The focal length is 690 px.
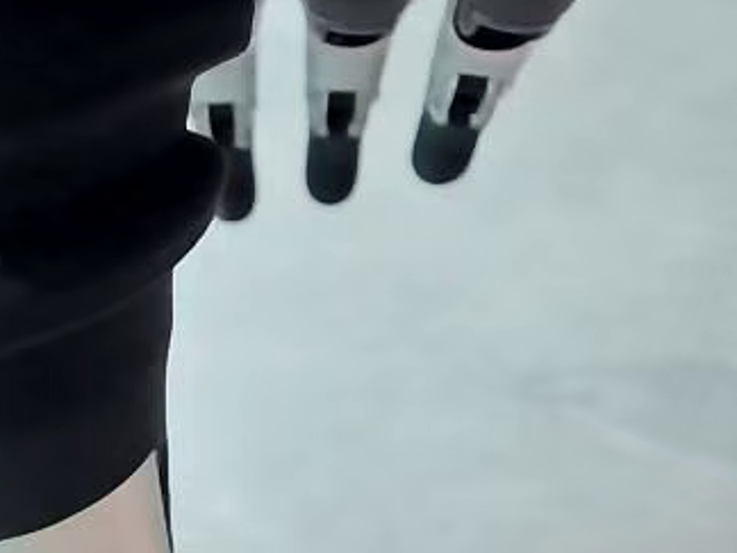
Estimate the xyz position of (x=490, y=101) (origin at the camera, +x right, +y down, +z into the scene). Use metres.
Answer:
(0.027, -0.039, 0.161)

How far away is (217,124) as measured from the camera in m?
0.152

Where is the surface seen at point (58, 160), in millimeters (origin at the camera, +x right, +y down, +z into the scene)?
(-24, -9, 51)

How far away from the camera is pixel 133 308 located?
0.065m

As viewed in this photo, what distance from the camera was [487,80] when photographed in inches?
5.67

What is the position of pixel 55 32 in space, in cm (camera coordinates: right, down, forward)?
(-2.2, -1.7, 4.6)

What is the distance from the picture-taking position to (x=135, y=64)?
0.052 metres

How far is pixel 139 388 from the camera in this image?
72 millimetres

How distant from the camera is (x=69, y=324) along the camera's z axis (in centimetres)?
5.8

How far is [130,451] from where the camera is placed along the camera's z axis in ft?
0.244

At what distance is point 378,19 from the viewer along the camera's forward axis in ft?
0.343

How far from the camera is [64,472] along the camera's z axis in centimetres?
6.7
